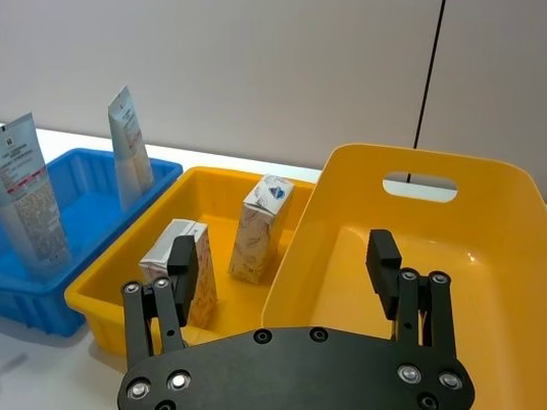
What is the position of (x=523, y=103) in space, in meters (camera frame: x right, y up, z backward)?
(0.300, 0.122, -0.481)

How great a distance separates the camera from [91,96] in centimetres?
69.4

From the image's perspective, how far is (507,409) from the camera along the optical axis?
310 mm

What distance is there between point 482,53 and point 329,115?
0.204 metres

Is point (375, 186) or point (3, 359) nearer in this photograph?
point (3, 359)

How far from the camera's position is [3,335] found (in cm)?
37.6

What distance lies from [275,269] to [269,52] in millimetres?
300

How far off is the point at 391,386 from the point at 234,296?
32.1 centimetres

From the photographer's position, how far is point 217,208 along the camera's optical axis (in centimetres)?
51.7

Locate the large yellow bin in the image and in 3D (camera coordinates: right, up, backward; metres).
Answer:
[468, 261], at (0.218, -0.063, -0.449)

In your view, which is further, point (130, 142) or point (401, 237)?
point (401, 237)

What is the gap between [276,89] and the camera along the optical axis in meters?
0.577

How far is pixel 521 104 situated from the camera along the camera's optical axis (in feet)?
1.581

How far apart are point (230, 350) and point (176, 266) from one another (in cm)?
5.6

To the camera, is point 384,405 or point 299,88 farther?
point 299,88

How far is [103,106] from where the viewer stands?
2.296 feet

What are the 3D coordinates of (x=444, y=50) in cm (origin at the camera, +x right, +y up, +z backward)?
(20.3, 18.4, -47.4)

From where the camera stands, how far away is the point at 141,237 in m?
0.408
